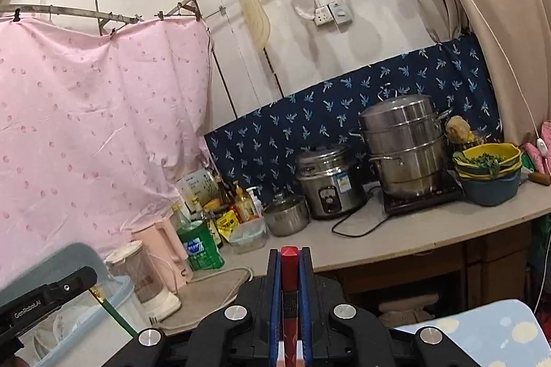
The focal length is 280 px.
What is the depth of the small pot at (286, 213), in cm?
110.7
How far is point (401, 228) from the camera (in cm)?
81.0
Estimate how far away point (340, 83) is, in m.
1.15
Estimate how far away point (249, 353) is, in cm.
6.3
